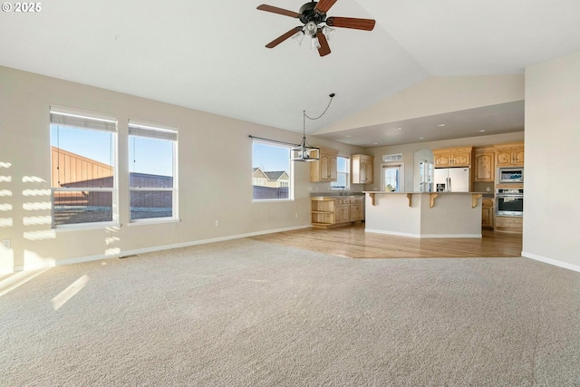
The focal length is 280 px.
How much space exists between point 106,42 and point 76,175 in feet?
6.72

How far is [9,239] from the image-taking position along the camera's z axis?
12.3ft

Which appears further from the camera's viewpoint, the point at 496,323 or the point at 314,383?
the point at 496,323

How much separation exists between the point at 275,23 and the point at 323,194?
221 inches

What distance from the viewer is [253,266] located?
407cm

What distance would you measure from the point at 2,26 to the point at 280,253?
15.0 feet

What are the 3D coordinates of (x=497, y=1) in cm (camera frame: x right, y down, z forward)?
(242, -224, 328)

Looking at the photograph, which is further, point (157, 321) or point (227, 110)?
point (227, 110)

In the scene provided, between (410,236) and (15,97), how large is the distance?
7.46m

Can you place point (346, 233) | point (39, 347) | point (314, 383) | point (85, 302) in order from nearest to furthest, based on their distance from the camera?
point (314, 383) → point (39, 347) → point (85, 302) → point (346, 233)

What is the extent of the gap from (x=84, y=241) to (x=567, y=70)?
25.1ft

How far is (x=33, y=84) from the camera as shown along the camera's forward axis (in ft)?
12.8

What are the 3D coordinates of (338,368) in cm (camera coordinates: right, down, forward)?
(31, 111, 179)

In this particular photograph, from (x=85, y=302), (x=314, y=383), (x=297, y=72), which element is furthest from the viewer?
(x=297, y=72)

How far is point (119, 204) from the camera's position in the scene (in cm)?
471

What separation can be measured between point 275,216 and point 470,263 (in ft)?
14.4

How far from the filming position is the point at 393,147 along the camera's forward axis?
9805mm

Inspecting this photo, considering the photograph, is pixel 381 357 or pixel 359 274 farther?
pixel 359 274

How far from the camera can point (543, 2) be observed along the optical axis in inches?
126

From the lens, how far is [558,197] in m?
4.21

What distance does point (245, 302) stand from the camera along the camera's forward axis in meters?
2.83

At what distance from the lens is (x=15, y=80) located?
3.76 meters

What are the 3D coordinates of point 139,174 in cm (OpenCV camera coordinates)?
(-268, -34, 500)
